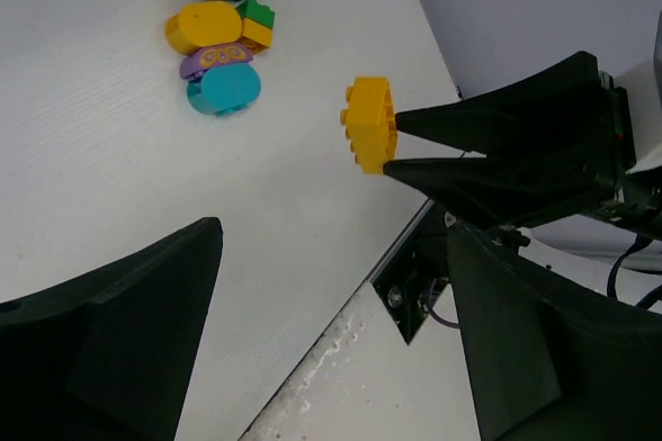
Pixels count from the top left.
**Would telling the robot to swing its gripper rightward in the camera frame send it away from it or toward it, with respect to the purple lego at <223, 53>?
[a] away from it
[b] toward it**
a

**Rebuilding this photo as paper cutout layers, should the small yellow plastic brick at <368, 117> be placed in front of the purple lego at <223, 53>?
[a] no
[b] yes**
b

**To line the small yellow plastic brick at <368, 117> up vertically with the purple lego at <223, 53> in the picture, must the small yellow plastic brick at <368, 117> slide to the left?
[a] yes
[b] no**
a

